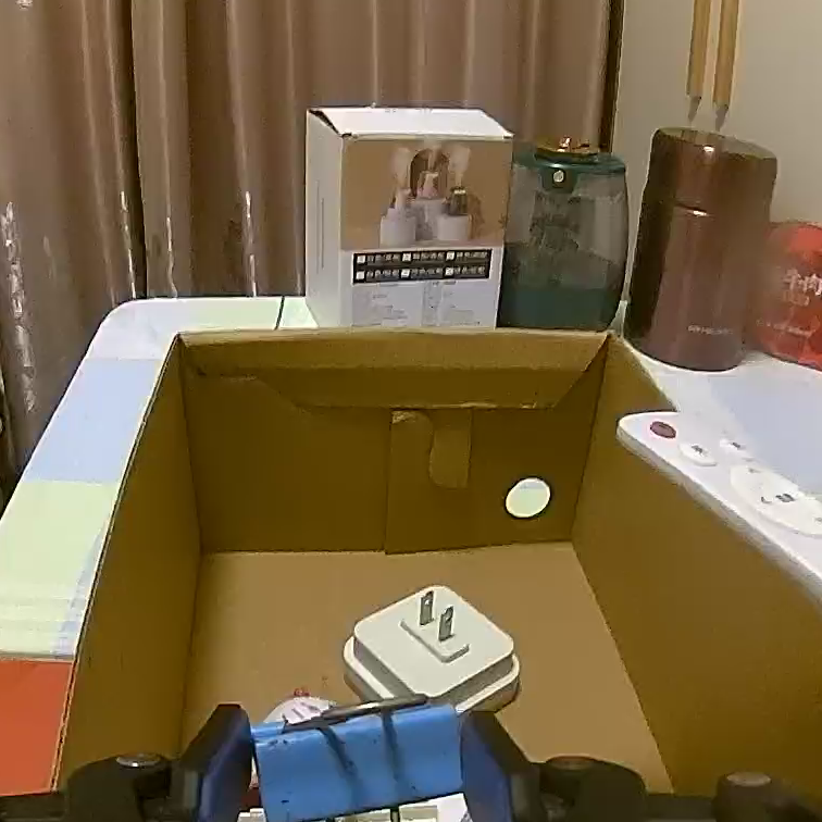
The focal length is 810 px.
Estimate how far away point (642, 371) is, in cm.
34.7
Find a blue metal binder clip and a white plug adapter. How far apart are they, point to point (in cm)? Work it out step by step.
Blue metal binder clip: at (357, 764), depth ~ 14.6 cm
White plug adapter: at (433, 658), depth ~ 34.3 cm
Offset across the image ~ 3.4 cm
Depth offset = 34.3 - 14.6 = 19.7 cm
Total distance = sqrt(offset across the image**2 + depth offset**2) = sqrt(3.4**2 + 19.7**2) = 20.0 cm
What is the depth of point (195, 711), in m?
0.351
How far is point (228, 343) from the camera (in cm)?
36.7
